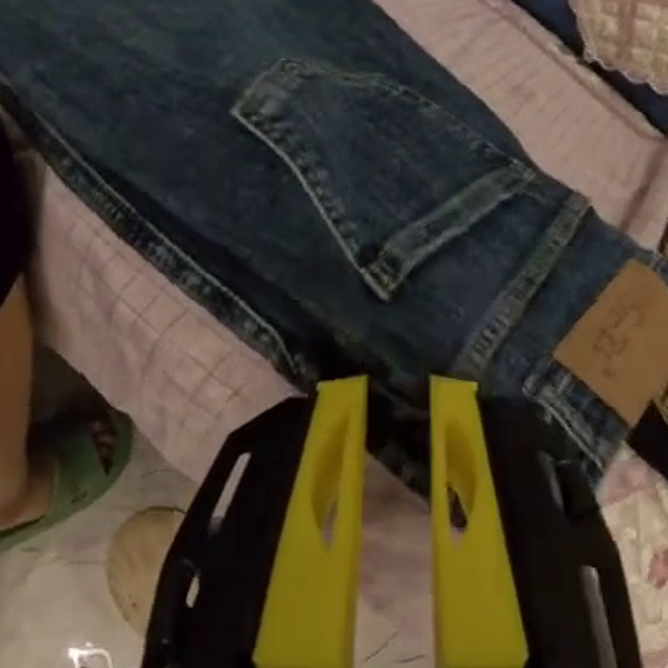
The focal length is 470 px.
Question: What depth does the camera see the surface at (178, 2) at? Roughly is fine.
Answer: I'd estimate 0.45m.

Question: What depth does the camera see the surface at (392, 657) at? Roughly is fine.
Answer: I'd estimate 0.95m.

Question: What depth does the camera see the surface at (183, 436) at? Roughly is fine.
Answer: I'd estimate 0.40m.

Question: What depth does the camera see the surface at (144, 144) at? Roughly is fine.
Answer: I'd estimate 0.36m.

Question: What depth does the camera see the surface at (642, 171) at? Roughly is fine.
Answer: I'd estimate 0.62m.

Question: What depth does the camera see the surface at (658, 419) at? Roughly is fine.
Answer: I'd estimate 0.40m.

